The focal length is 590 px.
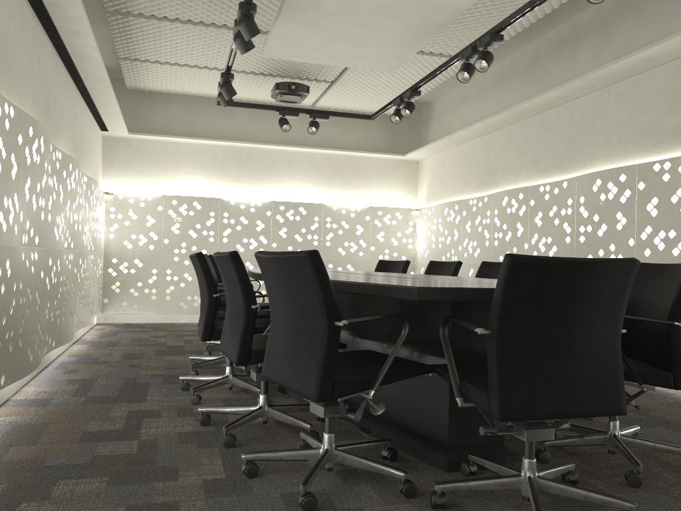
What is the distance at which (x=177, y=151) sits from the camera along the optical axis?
661cm

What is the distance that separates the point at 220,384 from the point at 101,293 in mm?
3636

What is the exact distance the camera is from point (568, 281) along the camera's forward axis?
1.57 meters

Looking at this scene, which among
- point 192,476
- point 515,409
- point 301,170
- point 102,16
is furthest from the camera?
point 301,170

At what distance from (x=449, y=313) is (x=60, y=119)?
3256 millimetres

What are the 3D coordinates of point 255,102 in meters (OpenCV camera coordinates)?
(-0.99, -1.77, 6.85)

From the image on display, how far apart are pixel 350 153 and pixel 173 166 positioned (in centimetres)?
204

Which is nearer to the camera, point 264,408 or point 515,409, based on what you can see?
point 515,409

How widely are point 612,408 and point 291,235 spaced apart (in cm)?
538

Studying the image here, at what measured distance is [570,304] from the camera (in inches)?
62.7

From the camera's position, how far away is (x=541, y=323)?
159 centimetres

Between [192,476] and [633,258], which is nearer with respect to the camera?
[633,258]

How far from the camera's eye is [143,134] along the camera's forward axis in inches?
248

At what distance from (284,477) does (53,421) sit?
3.97 feet

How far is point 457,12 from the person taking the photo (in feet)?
11.0

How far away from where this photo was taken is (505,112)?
4.96m

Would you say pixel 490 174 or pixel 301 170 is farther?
pixel 301 170

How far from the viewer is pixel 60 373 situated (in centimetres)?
359

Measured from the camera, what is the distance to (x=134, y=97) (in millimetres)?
6488

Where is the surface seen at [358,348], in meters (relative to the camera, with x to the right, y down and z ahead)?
(0.08, 0.41, 2.59)

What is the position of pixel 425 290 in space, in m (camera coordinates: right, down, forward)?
(0.25, 0.10, 1.71)

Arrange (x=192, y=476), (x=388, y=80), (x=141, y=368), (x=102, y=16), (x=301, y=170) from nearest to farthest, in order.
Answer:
(x=192, y=476) → (x=141, y=368) → (x=102, y=16) → (x=388, y=80) → (x=301, y=170)

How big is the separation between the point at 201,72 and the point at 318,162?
189 cm
